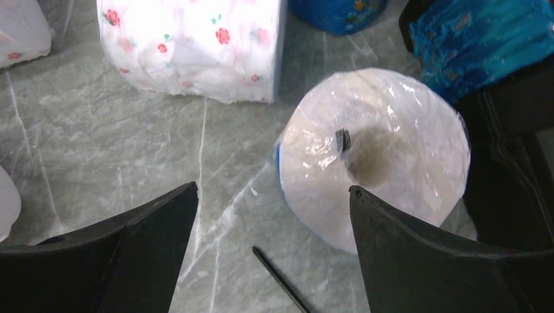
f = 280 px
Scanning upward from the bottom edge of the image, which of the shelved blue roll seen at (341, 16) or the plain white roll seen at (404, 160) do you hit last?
the shelved blue roll

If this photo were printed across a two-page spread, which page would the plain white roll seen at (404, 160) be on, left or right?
right

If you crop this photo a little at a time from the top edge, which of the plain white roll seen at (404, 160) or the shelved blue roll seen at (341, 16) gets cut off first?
the shelved blue roll

